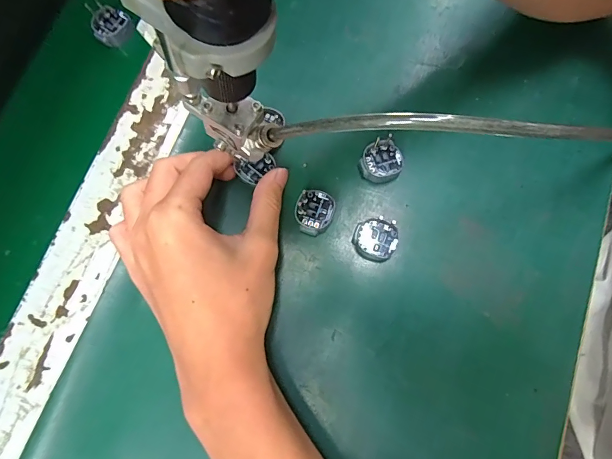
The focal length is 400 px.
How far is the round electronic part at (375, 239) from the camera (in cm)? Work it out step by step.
Endpoints: (351, 239), (398, 239)
Physical size ≈ 3.1 cm
Size in pixels = 398 - 351 = 47 px
Depth = focal length × physical size / size in pixels = 400 × 3.1 / 47 = 26.4 cm
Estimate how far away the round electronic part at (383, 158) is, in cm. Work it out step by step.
Endpoints: (379, 136), (379, 184)
Physical size ≈ 3.2 cm
Size in pixels = 184 - 136 = 48 px
Depth = focal length × physical size / size in pixels = 400 × 3.2 / 48 = 26.7 cm
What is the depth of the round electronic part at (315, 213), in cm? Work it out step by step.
Endpoints: (315, 189), (315, 236)
Physical size ≈ 3.1 cm
Size in pixels = 236 - 189 = 47 px
Depth = focal length × physical size / size in pixels = 400 × 3.1 / 47 = 26.4 cm
